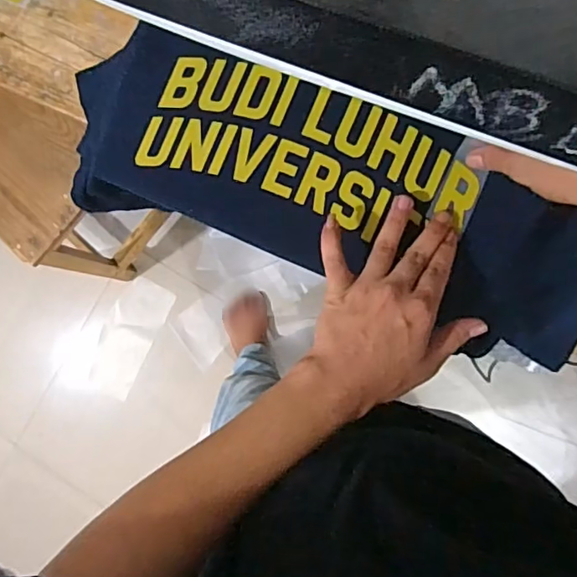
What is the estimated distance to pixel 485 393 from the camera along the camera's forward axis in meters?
1.334

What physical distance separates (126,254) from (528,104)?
44.47 inches

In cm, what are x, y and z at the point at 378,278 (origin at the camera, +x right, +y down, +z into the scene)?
(7.1, -0.9, 44.3)

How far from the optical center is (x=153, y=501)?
1.193 feet

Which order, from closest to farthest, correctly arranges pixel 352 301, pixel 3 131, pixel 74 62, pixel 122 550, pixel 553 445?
pixel 122 550 → pixel 352 301 → pixel 74 62 → pixel 3 131 → pixel 553 445

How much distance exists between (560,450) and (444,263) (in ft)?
3.426

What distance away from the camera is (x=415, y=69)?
0.704 feet

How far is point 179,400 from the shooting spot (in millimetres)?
1382

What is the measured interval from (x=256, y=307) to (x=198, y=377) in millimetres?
226

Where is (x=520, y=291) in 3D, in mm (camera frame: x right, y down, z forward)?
(213, 0, 524)

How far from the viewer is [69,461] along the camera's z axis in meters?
1.405

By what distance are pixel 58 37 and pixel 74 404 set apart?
1.025m

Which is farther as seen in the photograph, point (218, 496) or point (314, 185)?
point (314, 185)

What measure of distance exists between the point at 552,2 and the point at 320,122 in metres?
0.269

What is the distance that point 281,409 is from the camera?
1.324 ft

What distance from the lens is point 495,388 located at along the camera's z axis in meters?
1.326

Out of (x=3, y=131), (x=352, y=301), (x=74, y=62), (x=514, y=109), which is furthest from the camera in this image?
(x=3, y=131)

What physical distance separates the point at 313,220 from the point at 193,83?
17.0cm

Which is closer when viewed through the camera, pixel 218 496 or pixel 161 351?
pixel 218 496

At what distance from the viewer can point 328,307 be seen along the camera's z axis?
453 millimetres

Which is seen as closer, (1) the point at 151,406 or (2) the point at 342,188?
(2) the point at 342,188

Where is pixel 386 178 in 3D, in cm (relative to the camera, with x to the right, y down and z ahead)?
(8.6, -9.8, 48.3)

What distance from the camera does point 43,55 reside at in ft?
2.012
